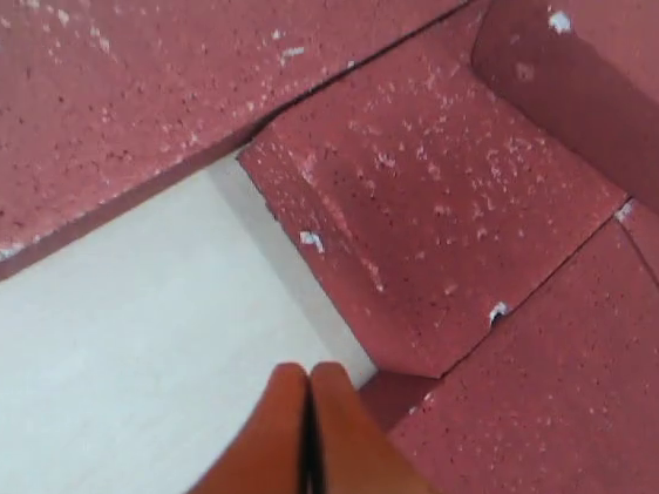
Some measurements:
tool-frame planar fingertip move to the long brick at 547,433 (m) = right 0.098, down 0.079
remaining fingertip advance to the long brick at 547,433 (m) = 0.096
